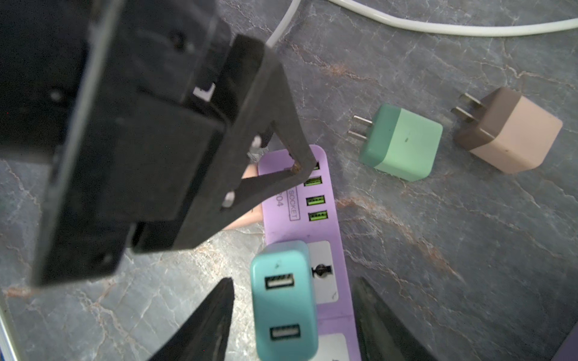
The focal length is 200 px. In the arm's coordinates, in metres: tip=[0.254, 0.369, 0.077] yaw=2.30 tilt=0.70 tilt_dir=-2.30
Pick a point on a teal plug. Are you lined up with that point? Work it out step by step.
Teal plug: pixel (402, 139)
Spot straight below the gripper: (289, 290)
Error right in the picture ≈ 0.076 m
Error up in the picture ≈ 0.082 m
Picture right, in the arm's axes = (cos(yaw), sin(yaw)) = (cos(2.30), sin(2.30)) = (-0.666, 0.746)
Picture up, in the arm's axes = (-sin(yaw), cos(yaw)) = (-0.746, -0.666)
Move = error right · picture right + error up · picture up = 0.076 · (-0.666, 0.746) + 0.082 · (-0.746, -0.666) = (-0.112, 0.002) m
New position = tip + move = (0.254, 0.369) + (-0.112, 0.002) = (0.142, 0.371) m
Distance to move = √((-0.112)² + 0.002²) = 0.112 m
Lined up (within 0.02 m)? 0.112 ≥ 0.02, so no
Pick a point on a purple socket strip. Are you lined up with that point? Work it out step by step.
Purple socket strip: pixel (293, 220)
Spot straight below the gripper: (289, 290)
Error right in the picture ≈ 0.000 m
Error up in the picture ≈ 0.031 m
Picture right, in the arm's axes = (cos(yaw), sin(yaw)) = (cos(2.30), sin(2.30)) = (-0.666, 0.746)
Picture up, in the arm's axes = (-sin(yaw), cos(yaw)) = (-0.746, -0.666)
Move = error right · picture right + error up · picture up = 0.000 · (-0.666, 0.746) + 0.031 · (-0.746, -0.666) = (-0.023, -0.021) m
New position = tip + move = (0.254, 0.369) + (-0.023, -0.021) = (0.231, 0.348) m
Distance to move = √((-0.023)² + (-0.021)²) = 0.031 m
Lined up (within 0.02 m)? 0.031 ≥ 0.02, so no
